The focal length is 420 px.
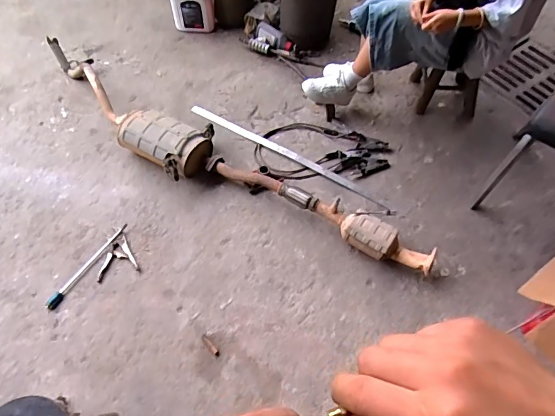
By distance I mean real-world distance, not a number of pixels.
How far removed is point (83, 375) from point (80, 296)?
282 mm

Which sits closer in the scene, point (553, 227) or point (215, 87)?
point (553, 227)

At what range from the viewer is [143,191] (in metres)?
1.75

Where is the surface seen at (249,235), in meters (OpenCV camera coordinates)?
(-0.112, 0.107, 1.640)

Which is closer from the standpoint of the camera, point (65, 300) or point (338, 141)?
point (65, 300)

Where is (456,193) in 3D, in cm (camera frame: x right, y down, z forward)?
(72.6, -5.7, 175.7)

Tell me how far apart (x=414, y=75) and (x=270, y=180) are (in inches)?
37.52

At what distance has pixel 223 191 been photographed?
5.655 feet

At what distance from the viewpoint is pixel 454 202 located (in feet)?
5.66

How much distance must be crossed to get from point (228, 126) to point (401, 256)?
36.61 inches

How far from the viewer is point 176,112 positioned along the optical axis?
6.362 feet

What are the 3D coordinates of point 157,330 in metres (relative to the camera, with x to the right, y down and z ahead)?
(-0.424, 0.434, 1.458)

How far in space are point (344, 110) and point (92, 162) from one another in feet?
3.84

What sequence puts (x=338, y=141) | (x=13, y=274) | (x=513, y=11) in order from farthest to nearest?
(x=338, y=141), (x=13, y=274), (x=513, y=11)

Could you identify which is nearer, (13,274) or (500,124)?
(13,274)

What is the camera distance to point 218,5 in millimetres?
2186

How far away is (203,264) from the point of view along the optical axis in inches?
63.07

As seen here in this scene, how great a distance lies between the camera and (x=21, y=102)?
6.600ft

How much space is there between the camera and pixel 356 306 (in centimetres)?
151.2

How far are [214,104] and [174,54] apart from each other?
0.47m

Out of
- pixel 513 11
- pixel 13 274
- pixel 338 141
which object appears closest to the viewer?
pixel 513 11

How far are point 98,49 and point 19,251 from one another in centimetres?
117.6

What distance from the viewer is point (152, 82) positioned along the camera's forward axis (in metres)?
2.09
